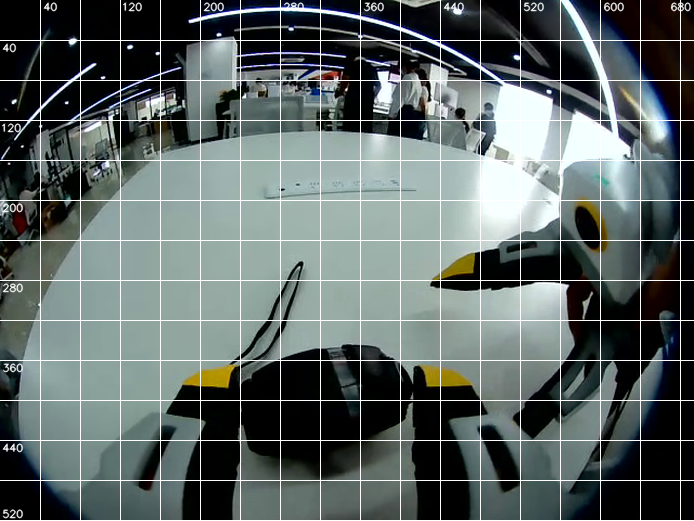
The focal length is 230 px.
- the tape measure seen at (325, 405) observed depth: 6.8 cm
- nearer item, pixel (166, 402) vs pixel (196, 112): pixel (166, 402)
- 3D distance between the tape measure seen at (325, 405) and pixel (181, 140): 569.1 cm
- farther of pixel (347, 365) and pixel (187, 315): pixel (187, 315)
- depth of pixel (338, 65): 439.5 cm
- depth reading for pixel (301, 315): 19.7 cm
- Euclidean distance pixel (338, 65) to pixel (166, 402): 683.1 cm
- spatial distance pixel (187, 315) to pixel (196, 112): 522.5 cm
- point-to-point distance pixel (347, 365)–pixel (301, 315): 12.4 cm
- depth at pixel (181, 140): 370.1 cm
